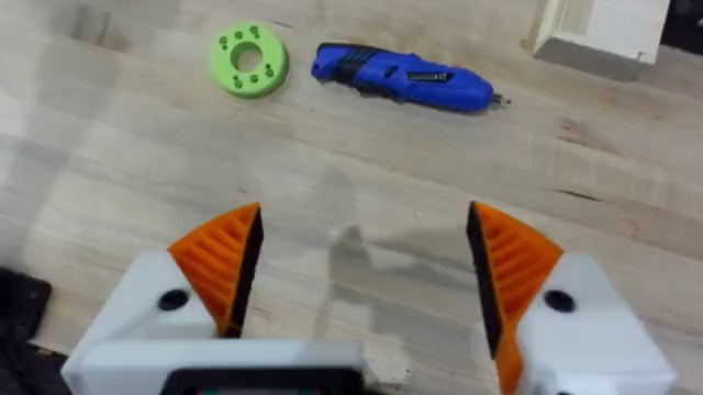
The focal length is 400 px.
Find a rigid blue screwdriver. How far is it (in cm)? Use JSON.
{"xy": [401, 80], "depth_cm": 44.0}
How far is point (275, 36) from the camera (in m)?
0.469
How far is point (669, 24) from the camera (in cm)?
44.4
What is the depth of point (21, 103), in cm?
49.1
